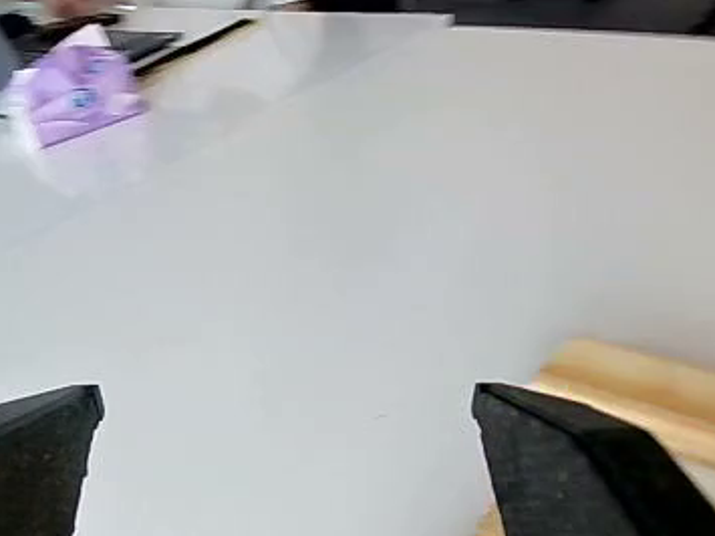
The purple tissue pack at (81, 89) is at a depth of 60.9 cm.
